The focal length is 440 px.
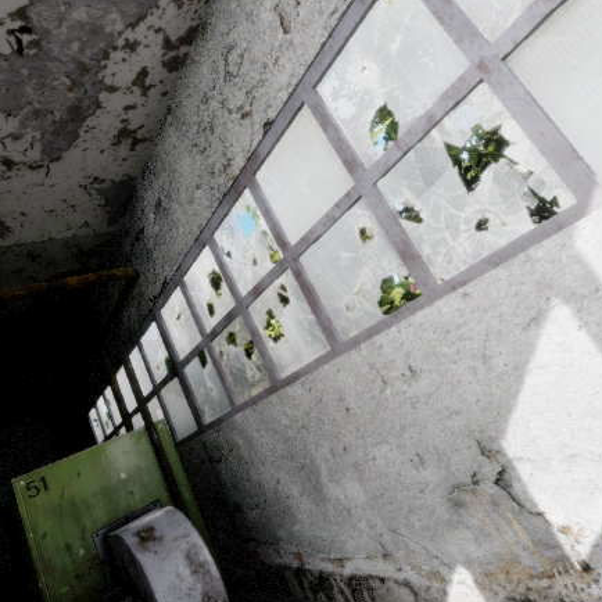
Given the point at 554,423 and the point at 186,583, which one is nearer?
the point at 554,423

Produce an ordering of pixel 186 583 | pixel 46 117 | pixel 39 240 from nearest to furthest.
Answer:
pixel 186 583 < pixel 46 117 < pixel 39 240

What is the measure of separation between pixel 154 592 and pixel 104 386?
8543 millimetres

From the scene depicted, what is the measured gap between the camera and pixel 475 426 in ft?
12.7

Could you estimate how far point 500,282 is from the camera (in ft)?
11.3

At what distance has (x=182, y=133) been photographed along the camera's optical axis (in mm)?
6064

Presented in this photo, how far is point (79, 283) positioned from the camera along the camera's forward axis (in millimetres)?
4525

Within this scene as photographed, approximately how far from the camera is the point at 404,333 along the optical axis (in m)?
4.14

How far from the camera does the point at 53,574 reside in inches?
192

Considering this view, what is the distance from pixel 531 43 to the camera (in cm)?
703

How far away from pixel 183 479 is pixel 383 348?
3.64 meters

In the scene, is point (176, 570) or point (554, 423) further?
point (176, 570)

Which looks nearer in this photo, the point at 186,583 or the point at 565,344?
the point at 565,344

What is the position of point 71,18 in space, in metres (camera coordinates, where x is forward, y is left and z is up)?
(4.34, 2.45, 3.01)

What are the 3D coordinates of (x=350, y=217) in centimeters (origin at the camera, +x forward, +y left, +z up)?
(788, -81, 148)

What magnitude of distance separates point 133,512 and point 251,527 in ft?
7.08

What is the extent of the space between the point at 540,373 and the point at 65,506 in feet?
17.4

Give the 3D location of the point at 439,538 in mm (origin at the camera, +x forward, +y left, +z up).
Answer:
(4401, -1236, -2191)

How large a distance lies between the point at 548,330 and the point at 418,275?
41.0 inches

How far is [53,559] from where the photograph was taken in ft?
16.2

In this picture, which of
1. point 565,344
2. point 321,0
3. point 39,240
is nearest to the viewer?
point 565,344

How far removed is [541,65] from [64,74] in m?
7.72

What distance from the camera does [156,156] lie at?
6759 millimetres
